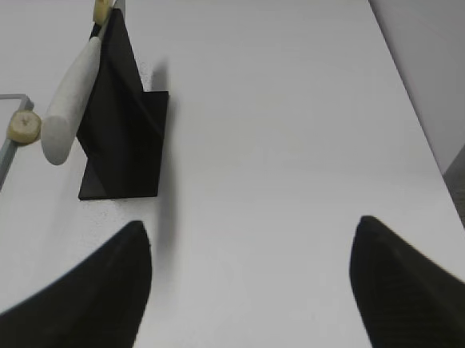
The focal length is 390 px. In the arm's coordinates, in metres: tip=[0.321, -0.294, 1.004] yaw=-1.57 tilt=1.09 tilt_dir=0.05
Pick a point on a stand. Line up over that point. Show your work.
Stand: at (121, 128)
Going straight down, the gripper lands: below the image
Gap right in the image ≈ -0.140 m
Gap up in the image ≈ 0.215 m
Image right, in the arm's axes = (cos(yaw), sin(yaw)) = (cos(-1.57), sin(-1.57)) = (0.001, -1.000)
Image up, in the arm's axes = (-sin(yaw), cos(yaw)) = (1.000, 0.001)
Move = gap right × image right + gap up × image up = -0.140 × (0.001, -1.000) + 0.215 × (1.000, 0.001) = (0.215, 0.140) m
Goal = tip + move = (0.321, -0.294) + (0.215, 0.140) = (0.536, -0.154) m
Length of the move = √(0.215² + 0.140²) = 0.257 m
Lined up before the move (within 0.02 m)? 0.257 ≥ 0.02, so no
